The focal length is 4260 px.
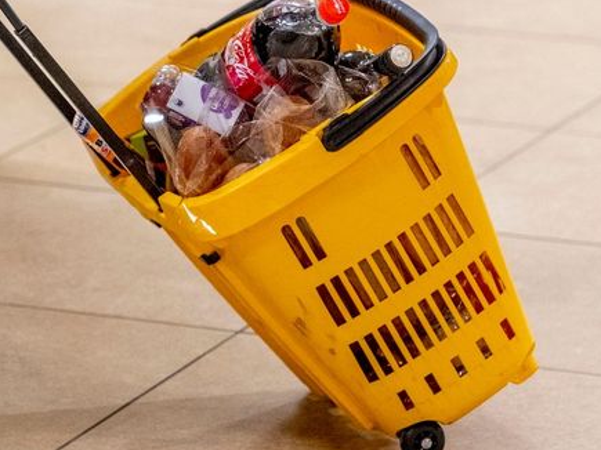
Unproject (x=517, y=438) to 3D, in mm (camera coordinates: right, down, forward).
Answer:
(281, 277, 5549)

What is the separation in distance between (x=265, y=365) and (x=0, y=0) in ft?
3.84

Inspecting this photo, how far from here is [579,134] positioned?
8.24 metres

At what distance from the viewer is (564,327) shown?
6.35 metres

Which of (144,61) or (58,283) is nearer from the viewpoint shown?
(58,283)

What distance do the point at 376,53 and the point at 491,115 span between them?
10.3 ft

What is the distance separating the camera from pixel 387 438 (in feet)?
18.1

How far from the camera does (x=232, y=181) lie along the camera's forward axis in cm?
480

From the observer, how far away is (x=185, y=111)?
199 inches

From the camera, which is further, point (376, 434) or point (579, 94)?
point (579, 94)

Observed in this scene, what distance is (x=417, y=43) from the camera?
5188mm

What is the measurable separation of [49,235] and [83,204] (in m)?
0.32

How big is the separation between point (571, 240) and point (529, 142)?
1037 mm

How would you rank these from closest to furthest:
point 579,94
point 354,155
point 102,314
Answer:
1. point 354,155
2. point 102,314
3. point 579,94

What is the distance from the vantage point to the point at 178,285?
6.66 meters

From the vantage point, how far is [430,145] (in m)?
5.02

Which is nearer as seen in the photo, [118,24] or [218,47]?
[218,47]

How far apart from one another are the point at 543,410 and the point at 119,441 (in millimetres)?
607

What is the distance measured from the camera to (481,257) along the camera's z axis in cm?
515

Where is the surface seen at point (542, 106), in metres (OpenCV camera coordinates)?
(0.49, -0.24, 8.59)

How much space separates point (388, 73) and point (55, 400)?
0.99m

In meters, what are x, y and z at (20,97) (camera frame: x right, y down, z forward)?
(-0.57, -0.26, 8.66)

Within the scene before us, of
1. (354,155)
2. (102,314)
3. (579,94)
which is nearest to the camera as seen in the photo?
(354,155)
